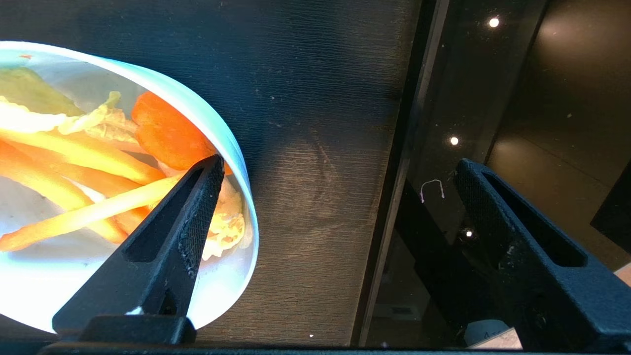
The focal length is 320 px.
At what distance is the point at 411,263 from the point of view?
18.8 centimetres

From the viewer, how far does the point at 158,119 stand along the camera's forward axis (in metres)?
0.120

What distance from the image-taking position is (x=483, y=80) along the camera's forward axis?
0.142 metres

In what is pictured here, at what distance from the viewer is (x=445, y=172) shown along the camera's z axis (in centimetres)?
16.2

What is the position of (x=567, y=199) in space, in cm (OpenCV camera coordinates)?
(13.6, 1.1, 17.1)

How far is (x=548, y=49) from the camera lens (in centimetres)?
13.8

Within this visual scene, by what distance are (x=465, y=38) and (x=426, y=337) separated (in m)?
0.191

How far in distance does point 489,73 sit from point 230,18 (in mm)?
113

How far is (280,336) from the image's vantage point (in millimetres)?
209

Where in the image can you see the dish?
(224, 288)

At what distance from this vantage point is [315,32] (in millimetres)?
126

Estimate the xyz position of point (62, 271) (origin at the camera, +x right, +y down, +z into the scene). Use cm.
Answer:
(-10.2, 3.7, 12.6)

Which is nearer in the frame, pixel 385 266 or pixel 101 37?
pixel 101 37

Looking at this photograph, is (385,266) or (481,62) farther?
(385,266)

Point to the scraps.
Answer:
(88, 153)

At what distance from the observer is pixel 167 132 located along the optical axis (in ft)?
0.400

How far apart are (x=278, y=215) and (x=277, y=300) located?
0.205 ft

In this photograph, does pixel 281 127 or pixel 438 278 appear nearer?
pixel 281 127

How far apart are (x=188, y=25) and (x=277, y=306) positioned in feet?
0.521
